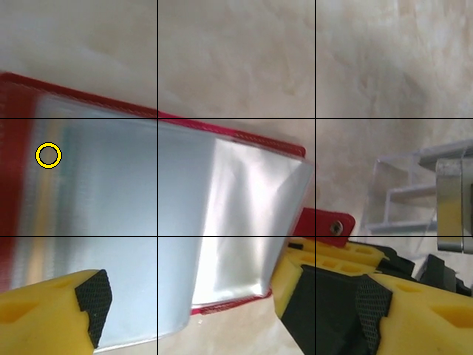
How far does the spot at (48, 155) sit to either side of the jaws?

Best guess: 2.6 inches to the left.

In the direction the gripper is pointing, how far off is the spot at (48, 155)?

Roughly 1.1 inches ahead of the tips.

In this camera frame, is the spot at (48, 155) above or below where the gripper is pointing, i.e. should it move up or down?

The gripper should go up.

